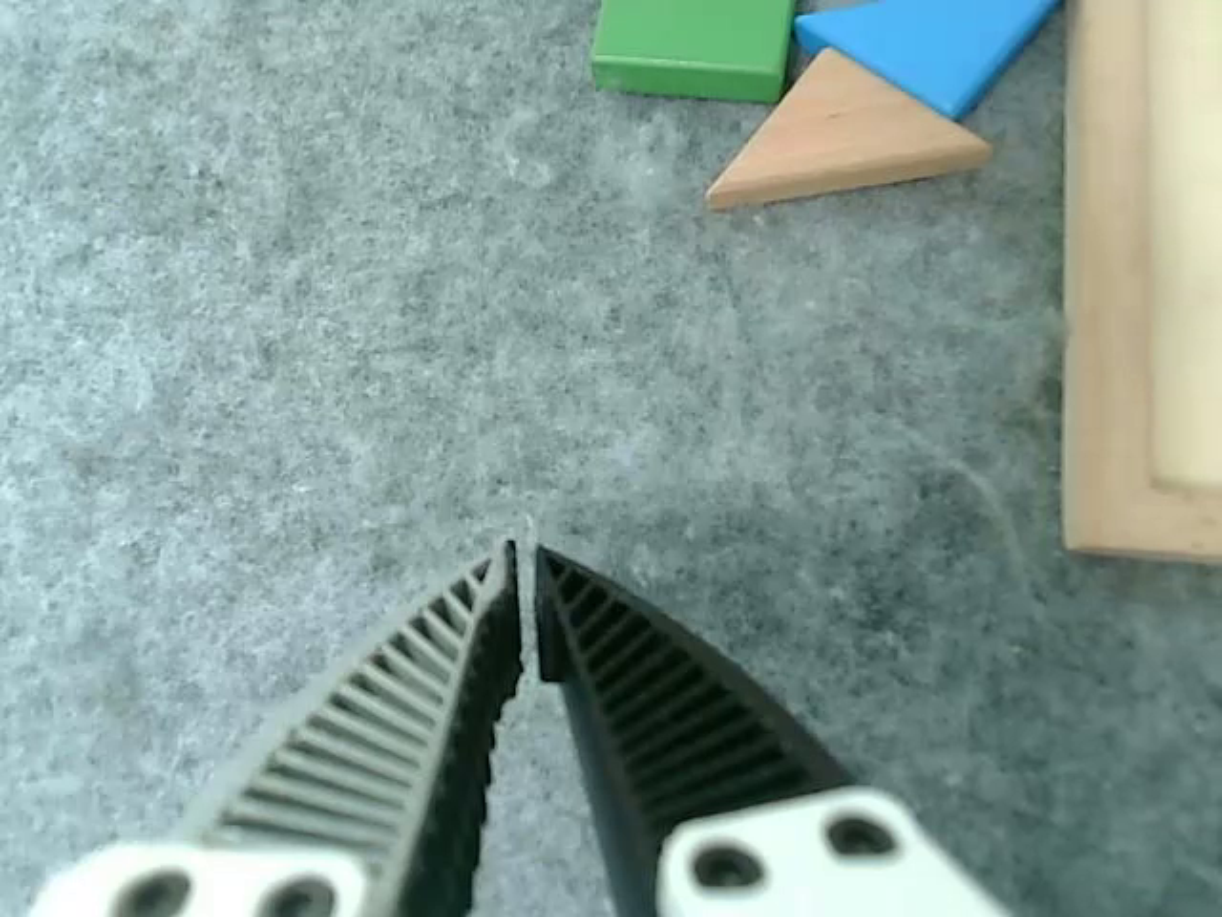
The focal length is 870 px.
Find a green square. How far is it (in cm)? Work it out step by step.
Location: (692, 42)
Edge pixels: (592, 52), (789, 52)
Apparent size = 789 − 592 = 197 px
Actual size ≈ 2.2 cm
Distance = focal length × actual size / apparent size = 870 × 2.2 / 197 = 9.7 cm
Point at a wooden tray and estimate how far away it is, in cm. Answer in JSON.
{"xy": [1110, 285], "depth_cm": 8.6}
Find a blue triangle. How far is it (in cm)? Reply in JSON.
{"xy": [919, 39], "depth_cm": 9.4}
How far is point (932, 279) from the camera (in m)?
0.09
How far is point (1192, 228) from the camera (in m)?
0.08
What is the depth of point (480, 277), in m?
0.10
